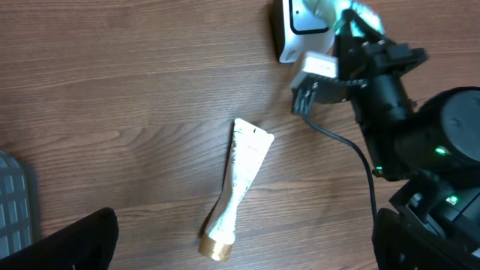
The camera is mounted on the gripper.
* **the white tube @ (252, 139) depth value (centimeters):** 39.4
* **lateral correction for the white tube @ (252, 139):** right
